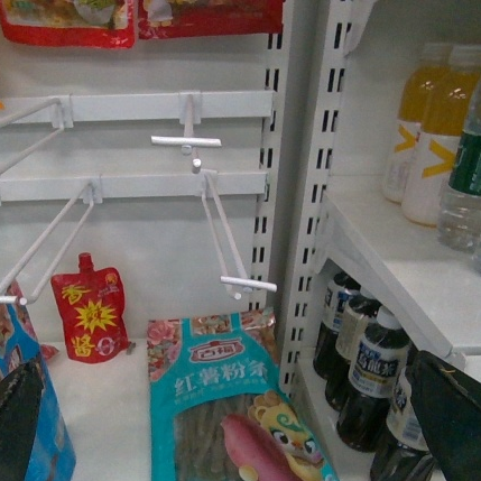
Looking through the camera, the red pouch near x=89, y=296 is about 63.0cm away.
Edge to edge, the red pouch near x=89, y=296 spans 9.1cm.
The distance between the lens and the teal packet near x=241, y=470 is 45.7cm.
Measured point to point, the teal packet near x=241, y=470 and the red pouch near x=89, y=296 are 30.8cm apart.
